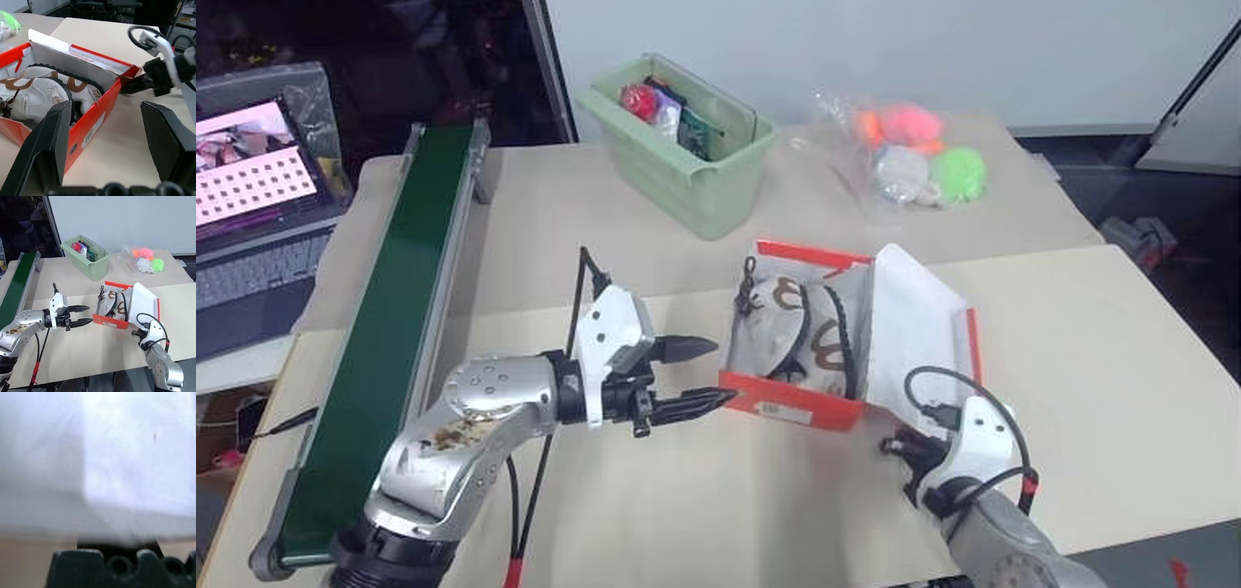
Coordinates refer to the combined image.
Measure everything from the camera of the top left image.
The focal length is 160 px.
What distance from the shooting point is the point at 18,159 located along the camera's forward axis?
2.35 inches

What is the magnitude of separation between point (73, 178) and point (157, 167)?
0.157 meters

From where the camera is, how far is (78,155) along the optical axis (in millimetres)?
226

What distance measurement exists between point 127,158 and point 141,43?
0.185 metres

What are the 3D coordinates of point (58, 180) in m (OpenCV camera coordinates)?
(-0.017, 0.036, 0.068)

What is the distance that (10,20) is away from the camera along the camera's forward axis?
51.3cm

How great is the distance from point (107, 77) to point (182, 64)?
0.123 meters

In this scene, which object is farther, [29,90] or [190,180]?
[29,90]

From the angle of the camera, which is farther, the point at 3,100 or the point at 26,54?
the point at 26,54

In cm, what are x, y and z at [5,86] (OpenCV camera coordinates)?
(-13.9, -1.8, 23.5)

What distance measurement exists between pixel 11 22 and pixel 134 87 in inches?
18.30

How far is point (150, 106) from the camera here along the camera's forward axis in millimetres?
91

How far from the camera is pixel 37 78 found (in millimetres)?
235

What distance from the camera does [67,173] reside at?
0.212 meters

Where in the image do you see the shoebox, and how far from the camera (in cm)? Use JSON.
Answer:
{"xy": [97, 108], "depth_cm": 21.6}

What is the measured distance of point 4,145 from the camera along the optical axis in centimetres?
23.4

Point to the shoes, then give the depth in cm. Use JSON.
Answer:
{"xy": [40, 91], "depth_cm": 21.8}

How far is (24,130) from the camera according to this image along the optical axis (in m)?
0.182
